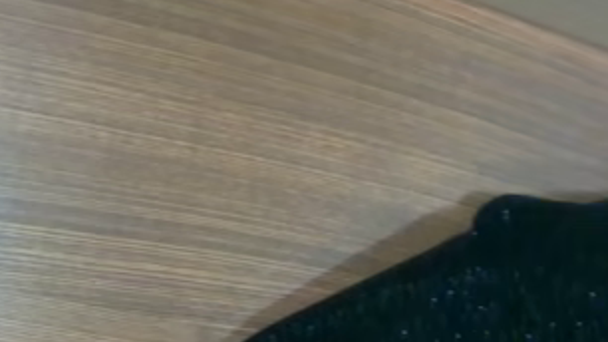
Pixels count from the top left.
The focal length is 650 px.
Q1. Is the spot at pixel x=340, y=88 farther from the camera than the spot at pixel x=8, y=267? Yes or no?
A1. yes

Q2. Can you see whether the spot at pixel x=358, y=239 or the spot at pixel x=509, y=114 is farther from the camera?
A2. spot at pixel x=509, y=114

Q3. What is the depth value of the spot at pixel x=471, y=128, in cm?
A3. 49.7

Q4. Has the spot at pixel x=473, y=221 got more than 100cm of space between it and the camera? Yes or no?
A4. no

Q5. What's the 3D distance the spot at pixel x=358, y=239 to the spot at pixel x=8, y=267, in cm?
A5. 22.1

